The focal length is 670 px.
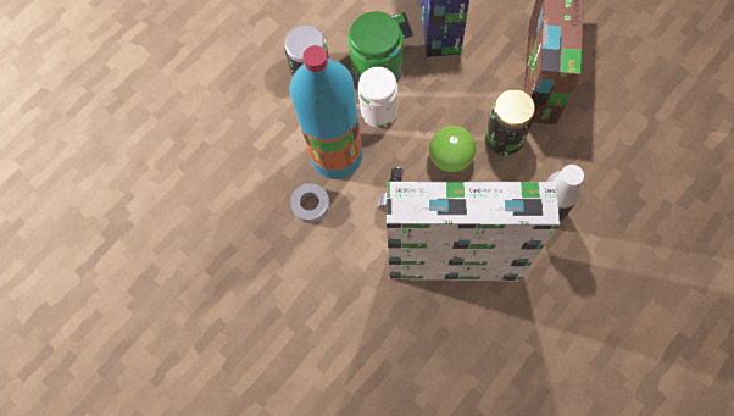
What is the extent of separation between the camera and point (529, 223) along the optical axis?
0.775m

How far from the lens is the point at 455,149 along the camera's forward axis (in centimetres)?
104.8

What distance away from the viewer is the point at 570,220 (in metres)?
1.071

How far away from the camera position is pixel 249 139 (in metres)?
1.145

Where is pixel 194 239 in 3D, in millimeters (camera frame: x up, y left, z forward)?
(-52, 283, 1090)

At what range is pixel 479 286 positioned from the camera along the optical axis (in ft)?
3.423

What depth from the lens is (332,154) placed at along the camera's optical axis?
101.6cm

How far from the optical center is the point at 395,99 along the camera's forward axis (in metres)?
1.076

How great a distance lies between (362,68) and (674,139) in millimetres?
527

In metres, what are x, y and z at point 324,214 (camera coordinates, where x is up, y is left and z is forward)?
(-0.010, 0.069, 1.084)

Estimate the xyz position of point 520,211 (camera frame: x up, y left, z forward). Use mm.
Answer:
(-4, -177, 780)

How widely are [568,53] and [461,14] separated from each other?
0.612ft

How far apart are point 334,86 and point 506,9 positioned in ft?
1.604

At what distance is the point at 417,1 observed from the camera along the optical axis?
48.07 inches

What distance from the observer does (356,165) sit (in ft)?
3.611
